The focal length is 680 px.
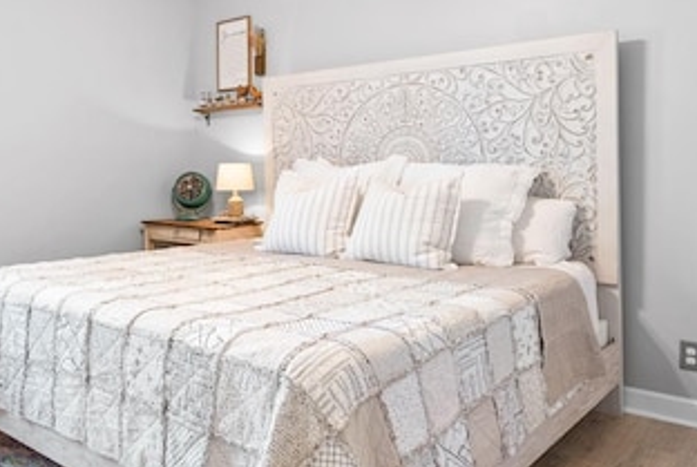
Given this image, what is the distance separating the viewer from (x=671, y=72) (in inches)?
122

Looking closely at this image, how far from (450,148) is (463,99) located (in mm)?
264

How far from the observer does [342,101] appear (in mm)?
3988

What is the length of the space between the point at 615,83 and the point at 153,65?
301cm

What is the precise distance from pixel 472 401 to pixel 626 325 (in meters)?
1.53

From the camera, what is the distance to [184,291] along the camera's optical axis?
236cm

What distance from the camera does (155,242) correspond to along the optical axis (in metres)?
4.39

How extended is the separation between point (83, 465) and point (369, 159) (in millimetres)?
2282

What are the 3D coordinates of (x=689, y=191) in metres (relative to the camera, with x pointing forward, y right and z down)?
(3.11, 1.43, -0.20)

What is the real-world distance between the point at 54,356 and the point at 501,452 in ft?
4.66

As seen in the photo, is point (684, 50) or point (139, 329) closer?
point (139, 329)

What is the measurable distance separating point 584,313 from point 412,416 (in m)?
1.33

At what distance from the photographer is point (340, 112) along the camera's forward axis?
13.1 feet

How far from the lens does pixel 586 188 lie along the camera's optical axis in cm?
324

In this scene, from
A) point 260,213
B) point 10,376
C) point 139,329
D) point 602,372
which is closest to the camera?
point 139,329

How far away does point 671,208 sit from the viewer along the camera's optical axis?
3159mm

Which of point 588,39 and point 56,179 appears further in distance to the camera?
point 56,179

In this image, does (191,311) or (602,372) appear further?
(602,372)

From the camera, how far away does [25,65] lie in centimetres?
380

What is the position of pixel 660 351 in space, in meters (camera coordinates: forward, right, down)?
(3.25, 1.33, 0.49)

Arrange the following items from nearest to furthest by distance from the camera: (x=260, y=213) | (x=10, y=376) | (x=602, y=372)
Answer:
(x=10, y=376)
(x=602, y=372)
(x=260, y=213)

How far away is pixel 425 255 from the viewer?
3016 millimetres

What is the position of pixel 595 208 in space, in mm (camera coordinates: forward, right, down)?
(3224, 1086, -131)
